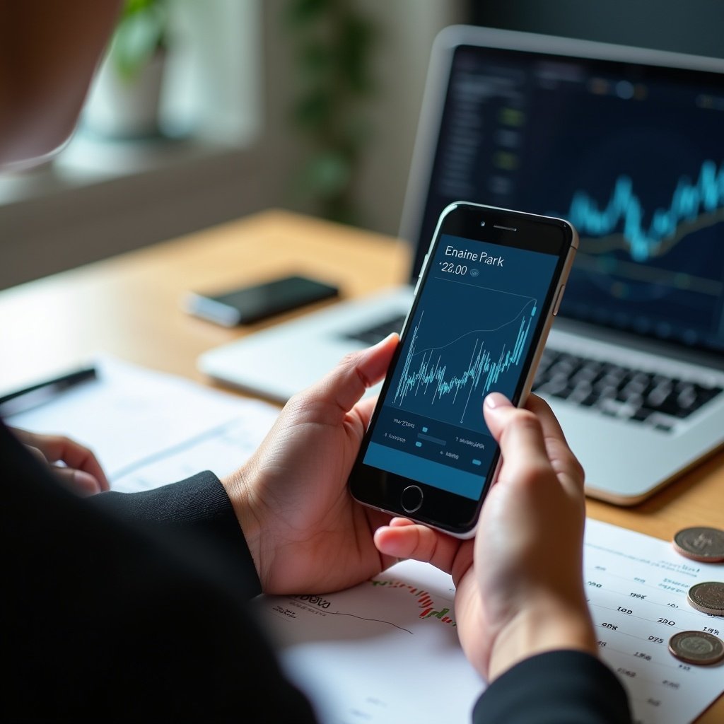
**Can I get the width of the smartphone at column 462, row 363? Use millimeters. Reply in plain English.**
The smartphone at column 462, row 363 is roughly 57 millimeters across.

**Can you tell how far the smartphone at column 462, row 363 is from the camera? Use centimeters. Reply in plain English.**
The smartphone at column 462, row 363 sits 60.7 centimeters from the camera.

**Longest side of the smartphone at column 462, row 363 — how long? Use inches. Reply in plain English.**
At full length, the smartphone at column 462, row 363 measures close to 5.3 inches.

